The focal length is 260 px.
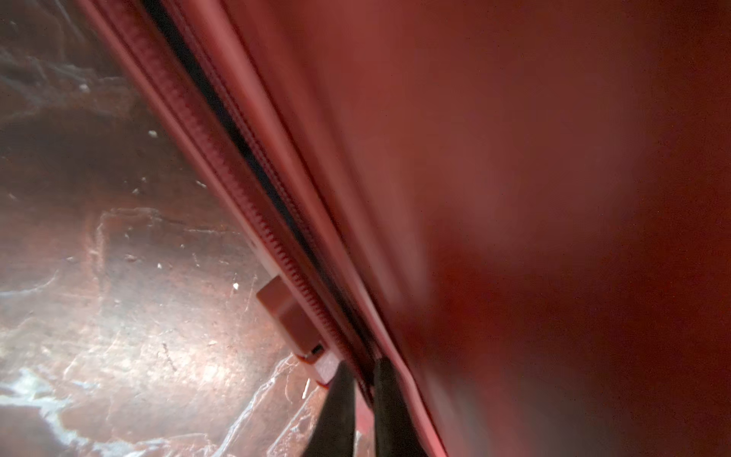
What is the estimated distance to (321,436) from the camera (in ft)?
0.201

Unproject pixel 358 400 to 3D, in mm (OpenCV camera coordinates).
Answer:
(-2, 78, 124)

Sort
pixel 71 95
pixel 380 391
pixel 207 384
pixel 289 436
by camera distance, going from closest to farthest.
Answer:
pixel 380 391, pixel 71 95, pixel 207 384, pixel 289 436

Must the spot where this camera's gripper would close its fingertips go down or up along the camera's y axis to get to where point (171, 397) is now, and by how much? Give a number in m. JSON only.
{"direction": "down", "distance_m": 0.049}

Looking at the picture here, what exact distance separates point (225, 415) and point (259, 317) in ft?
0.217

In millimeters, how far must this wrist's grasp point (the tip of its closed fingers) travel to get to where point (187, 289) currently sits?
128

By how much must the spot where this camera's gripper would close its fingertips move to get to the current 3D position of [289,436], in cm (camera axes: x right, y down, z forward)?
(-6.1, 11.0, 11.4)

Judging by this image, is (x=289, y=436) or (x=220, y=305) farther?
(x=289, y=436)

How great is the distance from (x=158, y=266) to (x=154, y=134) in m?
0.071

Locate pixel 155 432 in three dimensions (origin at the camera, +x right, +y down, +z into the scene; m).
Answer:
(-0.128, 0.118, 0.157)

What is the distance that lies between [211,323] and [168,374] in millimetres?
34

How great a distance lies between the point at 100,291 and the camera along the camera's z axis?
0.137 meters

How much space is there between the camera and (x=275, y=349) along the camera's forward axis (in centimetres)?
19.6

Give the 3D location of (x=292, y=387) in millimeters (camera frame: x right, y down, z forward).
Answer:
(-57, 121, 208)

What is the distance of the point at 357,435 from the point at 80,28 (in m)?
0.339

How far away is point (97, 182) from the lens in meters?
0.133

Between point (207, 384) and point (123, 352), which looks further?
point (207, 384)

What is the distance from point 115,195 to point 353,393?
0.156m

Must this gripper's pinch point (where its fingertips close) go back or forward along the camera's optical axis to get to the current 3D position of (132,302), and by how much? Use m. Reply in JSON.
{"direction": "forward", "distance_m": 0.050}

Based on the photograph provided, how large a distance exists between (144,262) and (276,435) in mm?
158

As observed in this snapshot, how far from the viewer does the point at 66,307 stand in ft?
0.427

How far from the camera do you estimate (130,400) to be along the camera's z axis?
0.486ft

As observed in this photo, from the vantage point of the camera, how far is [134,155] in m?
0.140

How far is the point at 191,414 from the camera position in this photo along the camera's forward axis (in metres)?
0.167

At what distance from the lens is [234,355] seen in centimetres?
17.9

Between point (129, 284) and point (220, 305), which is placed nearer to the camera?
point (129, 284)

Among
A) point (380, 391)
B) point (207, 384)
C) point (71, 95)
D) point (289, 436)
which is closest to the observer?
point (380, 391)
